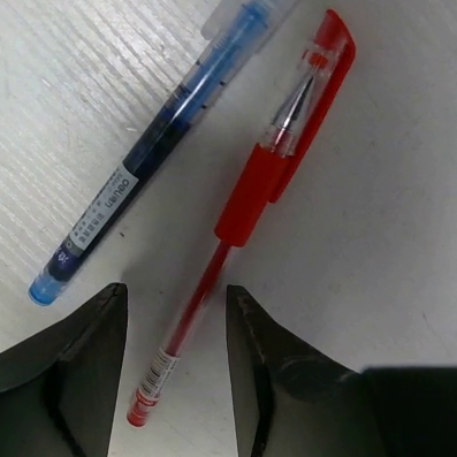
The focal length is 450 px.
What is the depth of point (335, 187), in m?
0.131
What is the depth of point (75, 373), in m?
0.087
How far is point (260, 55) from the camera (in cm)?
11.8
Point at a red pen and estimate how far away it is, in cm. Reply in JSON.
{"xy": [327, 61], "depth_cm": 11.6}
